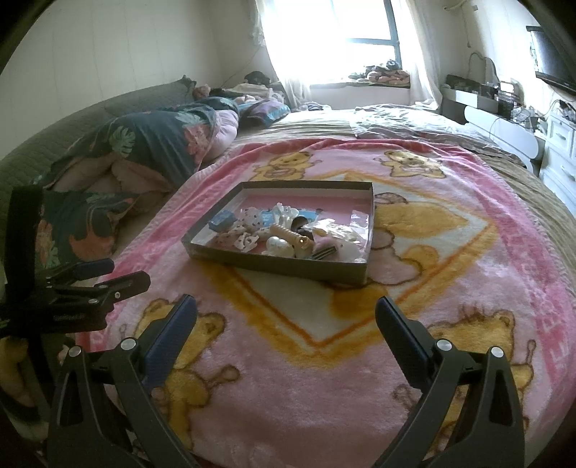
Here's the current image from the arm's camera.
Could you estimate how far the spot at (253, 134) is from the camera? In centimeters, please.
116.4 centimeters
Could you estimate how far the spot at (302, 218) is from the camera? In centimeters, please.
35.5 centimeters
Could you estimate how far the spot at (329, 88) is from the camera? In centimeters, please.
230.9 centimeters
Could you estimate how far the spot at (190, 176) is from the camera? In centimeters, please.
62.1 centimeters
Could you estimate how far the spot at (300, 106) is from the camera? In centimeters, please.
228.5 centimeters
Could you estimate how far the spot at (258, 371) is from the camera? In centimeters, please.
19.5 centimeters
